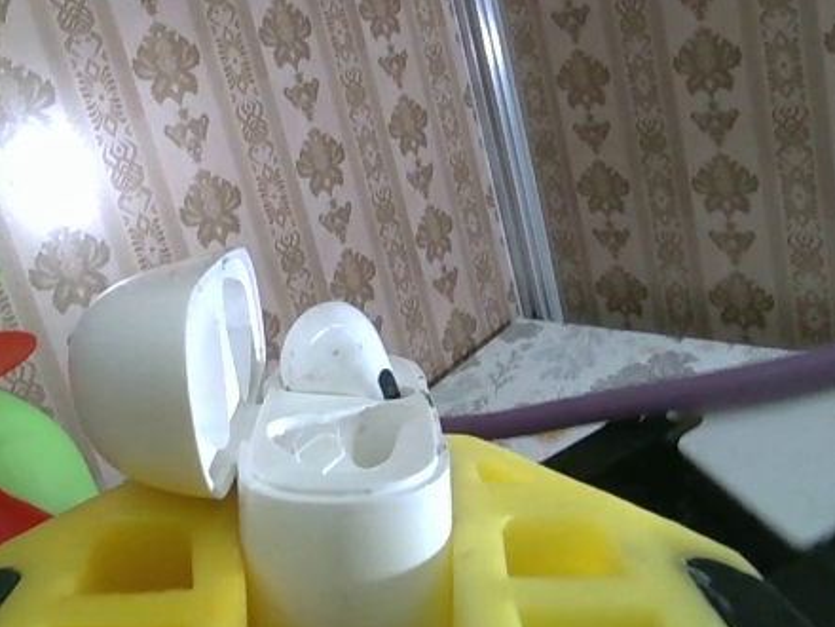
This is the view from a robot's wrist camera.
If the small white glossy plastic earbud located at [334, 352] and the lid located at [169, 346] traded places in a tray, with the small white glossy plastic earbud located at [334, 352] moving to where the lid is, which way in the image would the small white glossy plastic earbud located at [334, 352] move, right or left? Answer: Left
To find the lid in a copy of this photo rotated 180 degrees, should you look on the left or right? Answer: Right
